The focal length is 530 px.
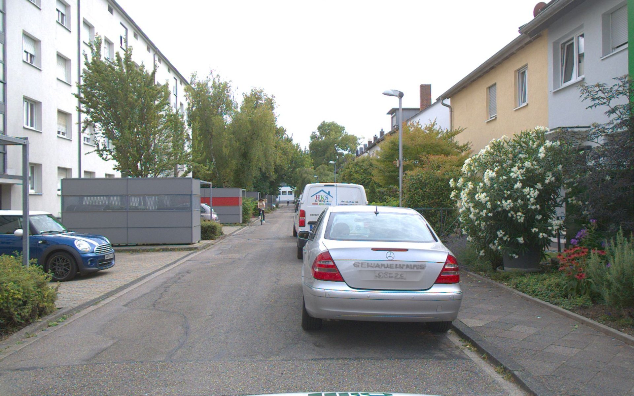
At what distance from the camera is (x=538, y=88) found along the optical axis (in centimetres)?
1574

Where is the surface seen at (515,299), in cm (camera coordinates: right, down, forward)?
(282, 145, 778)

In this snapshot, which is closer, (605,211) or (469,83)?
(605,211)

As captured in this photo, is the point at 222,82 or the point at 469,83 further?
the point at 222,82

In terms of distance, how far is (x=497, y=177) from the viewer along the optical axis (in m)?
9.99

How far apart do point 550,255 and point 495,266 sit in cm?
166

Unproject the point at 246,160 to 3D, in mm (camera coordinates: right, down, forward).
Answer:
(-7276, -3157, 50960)

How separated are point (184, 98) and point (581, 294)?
55502 mm

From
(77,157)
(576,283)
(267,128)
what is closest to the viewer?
(576,283)

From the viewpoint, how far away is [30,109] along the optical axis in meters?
24.7

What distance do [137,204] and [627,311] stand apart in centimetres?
1590

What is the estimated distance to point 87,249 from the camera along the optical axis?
1139 cm

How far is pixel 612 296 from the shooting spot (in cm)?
607

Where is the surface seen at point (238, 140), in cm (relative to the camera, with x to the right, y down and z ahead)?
(-762, -473, 4860)

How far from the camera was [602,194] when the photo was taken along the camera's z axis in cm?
767

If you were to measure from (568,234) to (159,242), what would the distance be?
44.9 ft

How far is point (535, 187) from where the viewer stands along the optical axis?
8.87 m

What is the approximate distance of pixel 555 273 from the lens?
8287 millimetres

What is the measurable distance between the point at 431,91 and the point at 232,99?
780 inches

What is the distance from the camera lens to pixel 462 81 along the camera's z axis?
69.2 feet

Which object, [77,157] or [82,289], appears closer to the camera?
[82,289]

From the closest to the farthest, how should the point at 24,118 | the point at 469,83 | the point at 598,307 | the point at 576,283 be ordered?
the point at 598,307 → the point at 576,283 → the point at 469,83 → the point at 24,118

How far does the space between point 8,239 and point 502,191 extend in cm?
988
